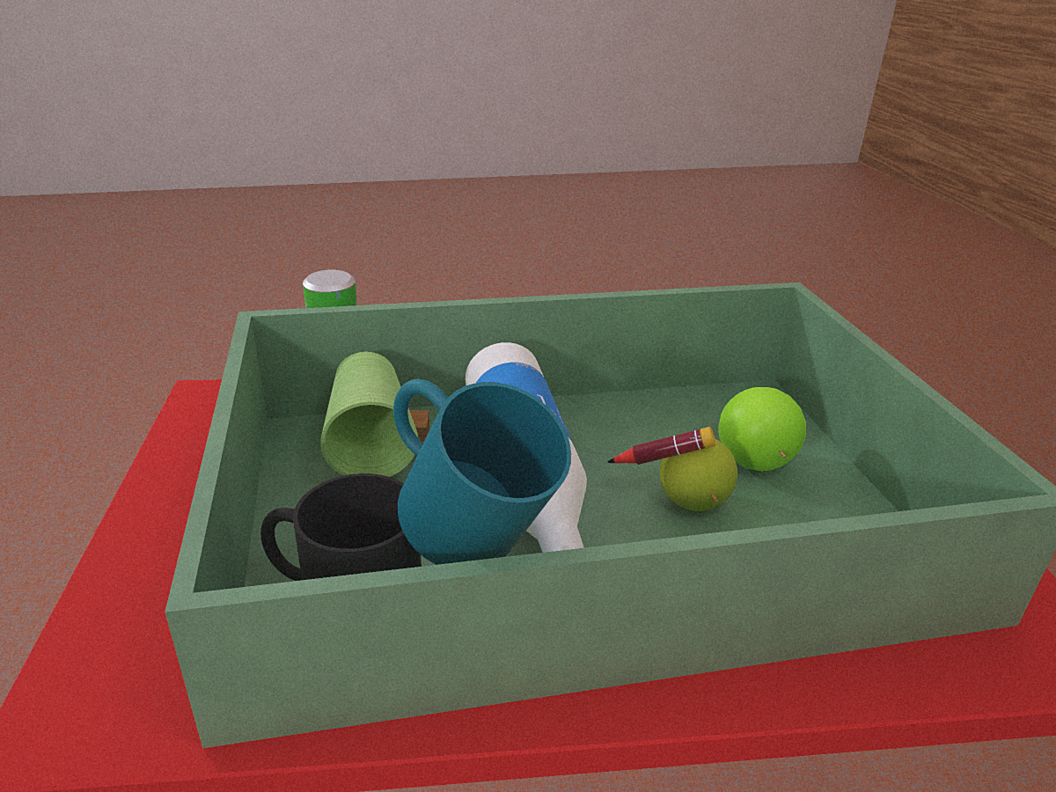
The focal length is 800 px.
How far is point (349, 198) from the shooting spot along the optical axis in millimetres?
3747

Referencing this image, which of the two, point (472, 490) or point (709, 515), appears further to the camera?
point (709, 515)

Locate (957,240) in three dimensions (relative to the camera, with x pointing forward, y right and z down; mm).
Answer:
(3517, 1893, -685)

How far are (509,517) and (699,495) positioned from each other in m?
0.261

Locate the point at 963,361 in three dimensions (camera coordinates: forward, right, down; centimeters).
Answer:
(251.8, 137.4, -11.0)

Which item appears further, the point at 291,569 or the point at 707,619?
the point at 291,569

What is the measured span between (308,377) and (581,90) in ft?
11.800

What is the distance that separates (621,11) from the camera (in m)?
3.891

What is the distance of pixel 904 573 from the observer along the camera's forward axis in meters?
0.559

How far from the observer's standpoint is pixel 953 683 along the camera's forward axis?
0.570 m

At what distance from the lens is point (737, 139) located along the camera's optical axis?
4390 millimetres

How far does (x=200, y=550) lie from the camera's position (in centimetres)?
48.8

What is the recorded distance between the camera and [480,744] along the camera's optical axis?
1.692 feet

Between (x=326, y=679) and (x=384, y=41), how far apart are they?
3712mm

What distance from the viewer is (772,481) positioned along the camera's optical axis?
0.765m

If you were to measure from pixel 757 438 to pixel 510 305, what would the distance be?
278mm

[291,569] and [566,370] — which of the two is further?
[566,370]
